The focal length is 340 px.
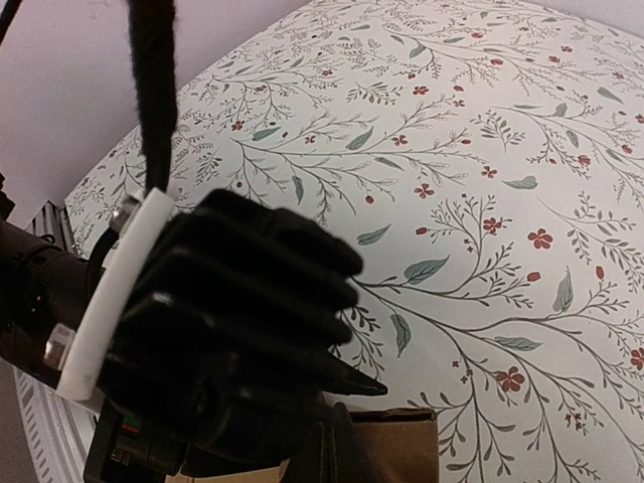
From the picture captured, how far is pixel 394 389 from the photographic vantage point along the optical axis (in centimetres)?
17.9

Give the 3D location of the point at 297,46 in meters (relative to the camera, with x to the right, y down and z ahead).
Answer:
(-0.039, -0.290, 0.461)

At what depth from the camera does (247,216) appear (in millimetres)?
44

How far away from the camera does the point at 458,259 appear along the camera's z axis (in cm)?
21.1

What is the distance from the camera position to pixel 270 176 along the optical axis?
1.010 ft

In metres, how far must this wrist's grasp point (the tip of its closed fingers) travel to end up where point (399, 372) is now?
0.10

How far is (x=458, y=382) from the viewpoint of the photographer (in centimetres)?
17.0

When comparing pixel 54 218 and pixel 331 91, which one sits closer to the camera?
pixel 331 91

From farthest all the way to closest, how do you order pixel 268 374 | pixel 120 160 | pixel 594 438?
pixel 120 160 > pixel 594 438 > pixel 268 374

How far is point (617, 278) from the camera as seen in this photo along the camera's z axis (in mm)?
165

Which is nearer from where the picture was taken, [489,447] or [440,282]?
[489,447]

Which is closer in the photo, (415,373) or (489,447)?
(489,447)

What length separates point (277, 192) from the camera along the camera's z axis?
294mm

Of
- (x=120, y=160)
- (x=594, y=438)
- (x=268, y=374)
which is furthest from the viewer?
(x=120, y=160)

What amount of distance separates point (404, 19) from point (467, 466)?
0.53m

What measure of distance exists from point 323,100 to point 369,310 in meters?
0.24

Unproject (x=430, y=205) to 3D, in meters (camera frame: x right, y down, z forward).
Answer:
(0.077, -0.024, 0.240)

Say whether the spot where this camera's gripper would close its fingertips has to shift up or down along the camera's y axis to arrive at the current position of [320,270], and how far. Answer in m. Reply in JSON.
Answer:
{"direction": "up", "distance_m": 0.049}

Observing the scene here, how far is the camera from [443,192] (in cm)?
24.3

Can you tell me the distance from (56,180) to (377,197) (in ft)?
1.82

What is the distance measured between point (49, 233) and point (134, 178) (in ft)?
0.59

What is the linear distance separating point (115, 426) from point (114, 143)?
58.1cm

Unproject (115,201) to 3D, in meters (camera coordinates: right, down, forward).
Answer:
(-0.264, -0.048, 0.380)

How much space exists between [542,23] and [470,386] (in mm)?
475

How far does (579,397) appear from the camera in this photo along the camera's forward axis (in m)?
0.14

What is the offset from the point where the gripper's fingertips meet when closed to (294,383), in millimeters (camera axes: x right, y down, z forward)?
(-4, -37, -57)

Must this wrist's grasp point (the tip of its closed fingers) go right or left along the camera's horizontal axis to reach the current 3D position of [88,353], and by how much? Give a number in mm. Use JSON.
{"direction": "left", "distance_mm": 33}
